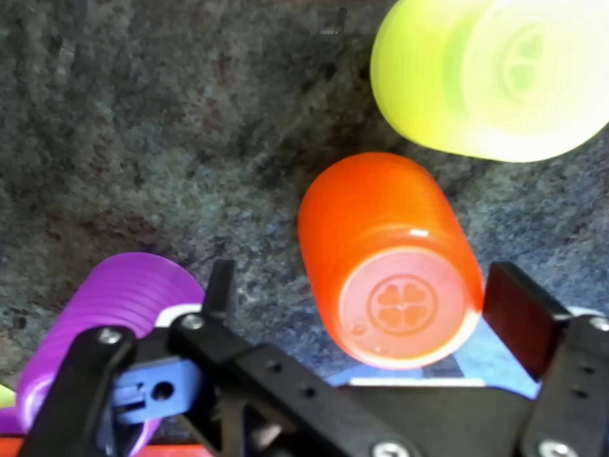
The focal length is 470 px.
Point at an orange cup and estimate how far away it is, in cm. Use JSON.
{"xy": [387, 256], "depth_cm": 15.9}
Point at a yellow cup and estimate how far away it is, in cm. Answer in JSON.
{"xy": [504, 75], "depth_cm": 13.3}
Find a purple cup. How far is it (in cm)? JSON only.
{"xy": [137, 284], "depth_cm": 22.4}
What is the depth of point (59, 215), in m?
0.248
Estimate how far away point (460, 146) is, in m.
0.159
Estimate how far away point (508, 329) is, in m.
0.144
